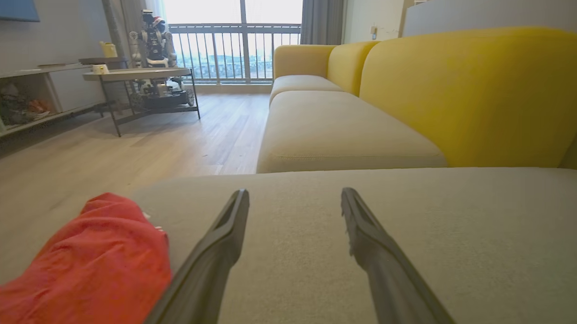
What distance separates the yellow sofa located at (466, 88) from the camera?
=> 608 millimeters.
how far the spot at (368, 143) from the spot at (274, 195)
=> 388 millimeters.
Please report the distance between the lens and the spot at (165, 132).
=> 1705 millimeters.
